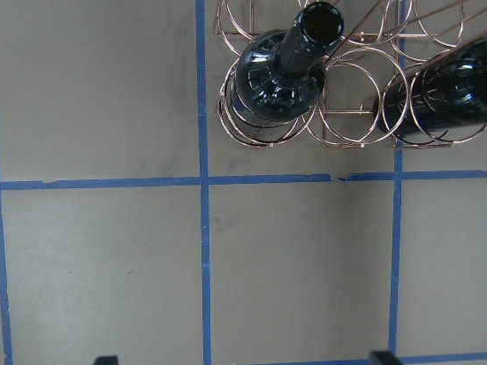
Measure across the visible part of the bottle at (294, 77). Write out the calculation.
True size ≈ 6.7 cm
Opposite edges: (265, 32), (312, 106)
Size in the image = sqrt((312 - 265)^2 + (106 - 32)^2) = 88 px
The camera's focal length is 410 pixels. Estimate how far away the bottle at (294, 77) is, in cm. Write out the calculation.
Depth = focal length * true size / size in the image = 410 * 6.7 / 88 = 31.2 cm
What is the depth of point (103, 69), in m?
0.466
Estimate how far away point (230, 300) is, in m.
0.504
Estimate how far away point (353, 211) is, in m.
0.500
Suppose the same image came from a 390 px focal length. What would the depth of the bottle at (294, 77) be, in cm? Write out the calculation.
Depth = focal length * true size / size in the image = 390 * 6.7 / 88 = 29.7 cm
